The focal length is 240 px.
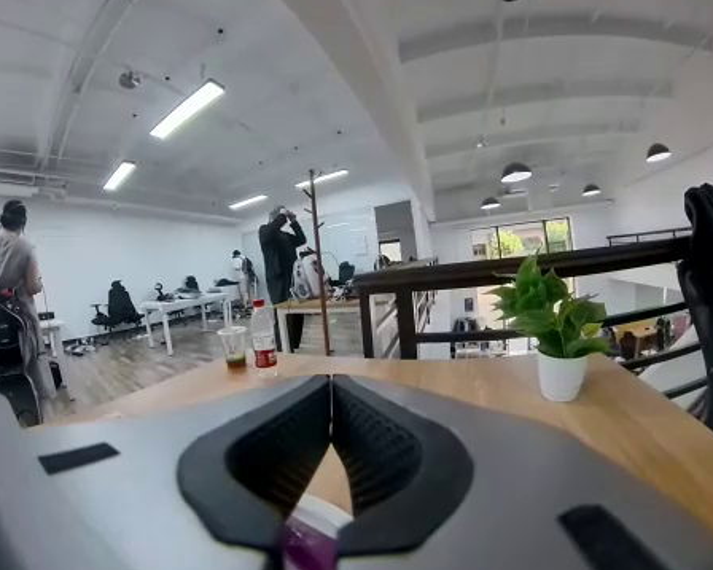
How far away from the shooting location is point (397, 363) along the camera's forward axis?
70.2 centimetres

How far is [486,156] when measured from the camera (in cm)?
489.6

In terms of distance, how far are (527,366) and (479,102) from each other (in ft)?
15.276

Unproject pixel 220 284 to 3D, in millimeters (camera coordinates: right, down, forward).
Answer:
(-3724, 38, 6021)

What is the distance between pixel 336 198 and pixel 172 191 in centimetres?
426.4

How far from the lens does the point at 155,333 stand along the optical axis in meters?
3.761

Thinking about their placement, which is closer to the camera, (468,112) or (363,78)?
(363,78)

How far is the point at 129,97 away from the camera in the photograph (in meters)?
1.896

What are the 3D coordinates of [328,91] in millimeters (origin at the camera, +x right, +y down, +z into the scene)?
(-364, -2943, 2991)

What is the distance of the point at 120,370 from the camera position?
2.124m

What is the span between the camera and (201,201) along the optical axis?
5.472m

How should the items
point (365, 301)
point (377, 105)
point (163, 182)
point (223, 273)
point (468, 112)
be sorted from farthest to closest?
point (223, 273) > point (163, 182) > point (468, 112) > point (377, 105) > point (365, 301)

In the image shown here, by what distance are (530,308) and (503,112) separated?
16.083 feet

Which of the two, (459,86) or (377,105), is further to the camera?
(459,86)

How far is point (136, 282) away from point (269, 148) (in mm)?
4297

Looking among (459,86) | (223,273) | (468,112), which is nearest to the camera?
(459,86)

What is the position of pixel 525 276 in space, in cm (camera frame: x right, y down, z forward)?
(32.4, -1.0, 42.0)

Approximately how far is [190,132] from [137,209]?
2679 mm

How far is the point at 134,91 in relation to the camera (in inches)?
72.05

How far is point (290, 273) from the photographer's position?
8.425 feet

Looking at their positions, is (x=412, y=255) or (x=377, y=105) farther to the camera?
(x=412, y=255)

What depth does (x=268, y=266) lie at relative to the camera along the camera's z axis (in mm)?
2556

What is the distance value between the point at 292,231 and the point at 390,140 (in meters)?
1.532
